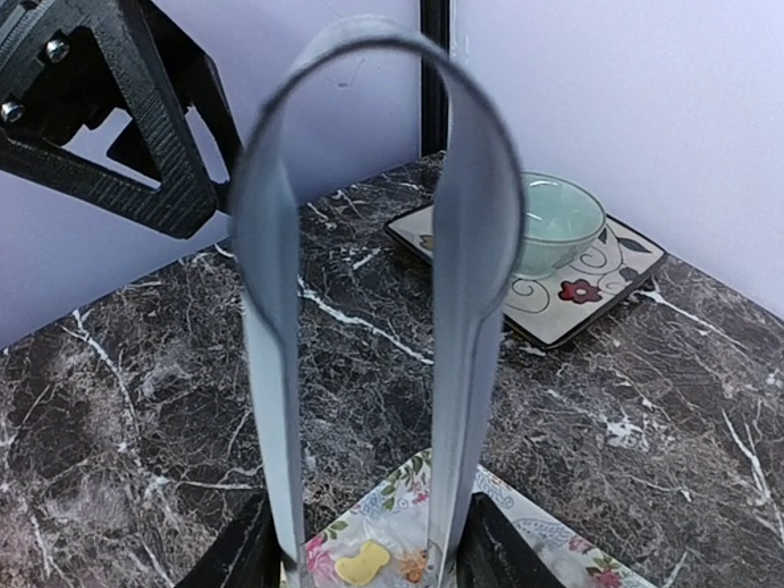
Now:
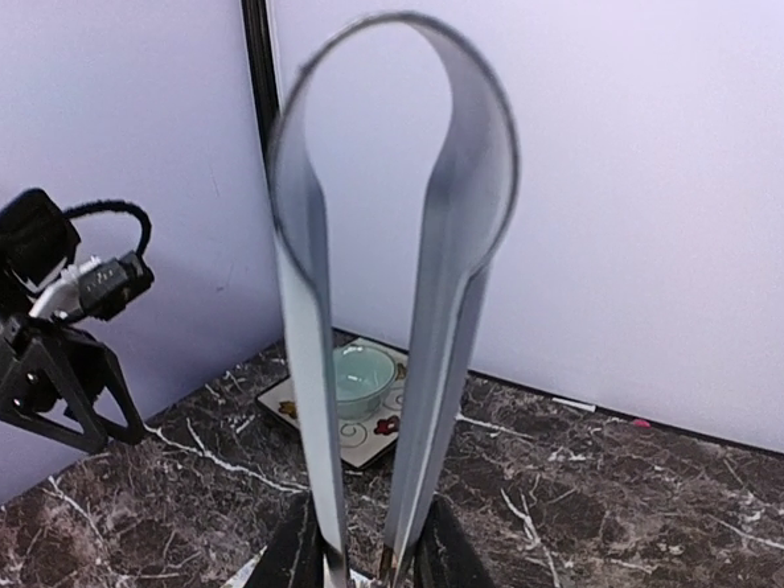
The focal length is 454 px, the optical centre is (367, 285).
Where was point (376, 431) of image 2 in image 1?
[561, 296]
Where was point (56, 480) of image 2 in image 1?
[82, 315]
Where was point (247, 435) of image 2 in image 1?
[370, 274]
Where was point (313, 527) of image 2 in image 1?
on the gripper
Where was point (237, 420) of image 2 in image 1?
[354, 252]
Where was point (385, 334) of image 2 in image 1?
hidden
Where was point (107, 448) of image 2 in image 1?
[164, 271]
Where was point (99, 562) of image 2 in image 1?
[124, 448]
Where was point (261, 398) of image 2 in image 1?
[391, 225]
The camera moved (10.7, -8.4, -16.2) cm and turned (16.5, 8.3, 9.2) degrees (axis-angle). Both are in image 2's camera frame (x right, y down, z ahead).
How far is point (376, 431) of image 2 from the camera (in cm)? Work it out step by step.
Same point in image 1: (561, 296)
Lens distortion: too large to triangulate
Estimated depth: about 52.0 cm
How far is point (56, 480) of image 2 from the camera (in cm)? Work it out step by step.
Same point in image 1: (82, 315)
Lens distortion: too large to triangulate
Estimated depth: about 46.6 cm
